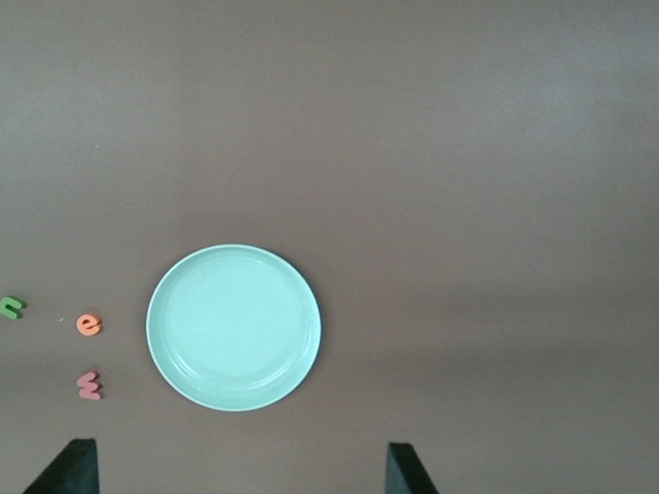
> you're the gripper. is the green plate at (x=235, y=327) less than 20 centimetres from your fingertips? (yes/no)
No.
